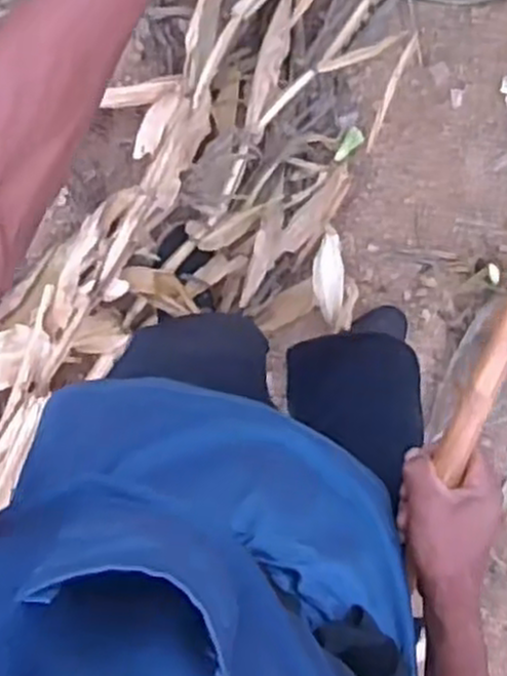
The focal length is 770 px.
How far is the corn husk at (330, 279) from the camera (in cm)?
134.6
